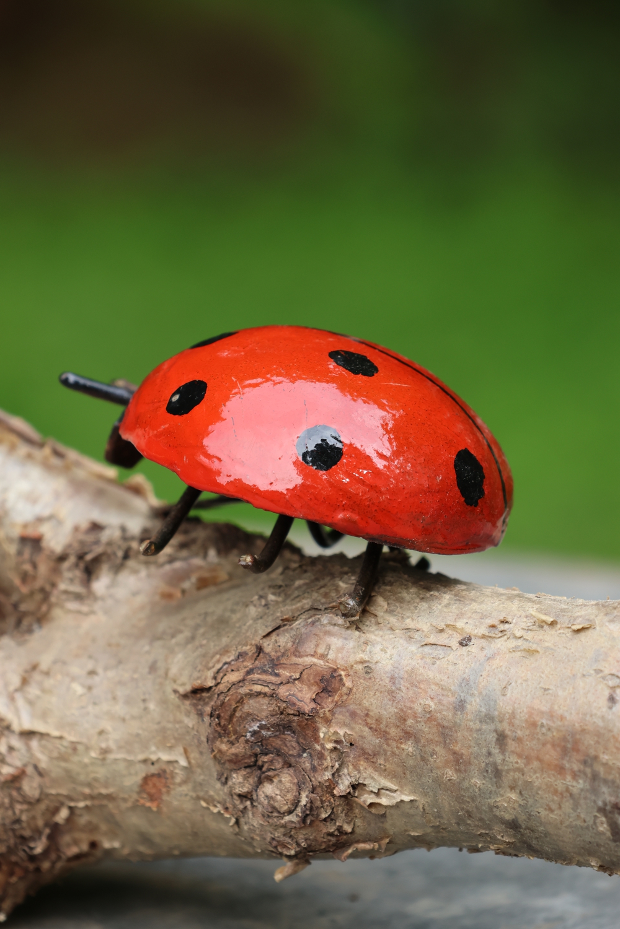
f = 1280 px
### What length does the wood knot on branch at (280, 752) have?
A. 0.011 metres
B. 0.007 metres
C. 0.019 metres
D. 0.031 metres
D

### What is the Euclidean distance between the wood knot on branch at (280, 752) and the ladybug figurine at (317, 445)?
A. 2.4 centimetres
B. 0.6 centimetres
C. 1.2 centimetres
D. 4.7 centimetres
D

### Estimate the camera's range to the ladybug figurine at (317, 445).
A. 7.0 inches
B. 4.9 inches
A

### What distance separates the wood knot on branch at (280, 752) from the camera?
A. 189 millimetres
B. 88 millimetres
A

